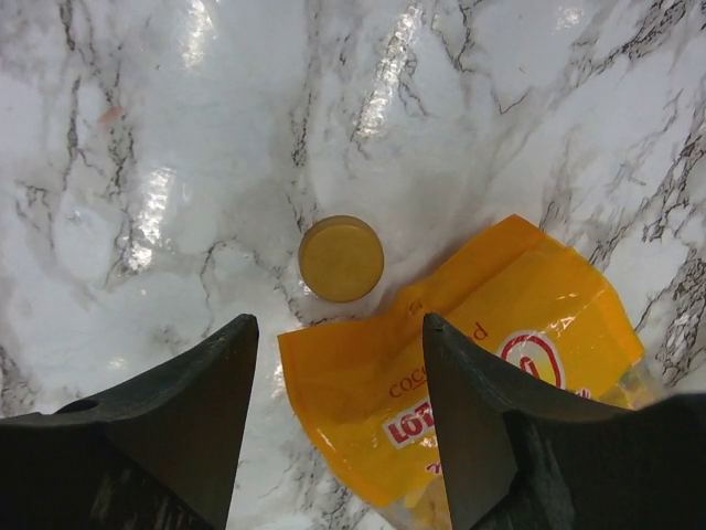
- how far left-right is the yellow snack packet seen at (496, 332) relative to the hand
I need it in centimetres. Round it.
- Roughly 6 centimetres to the right for the yellow snack packet seen at (496, 332).
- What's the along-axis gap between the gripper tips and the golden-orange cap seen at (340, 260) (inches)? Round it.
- It's 2 inches.
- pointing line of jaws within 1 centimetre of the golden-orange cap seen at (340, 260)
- no
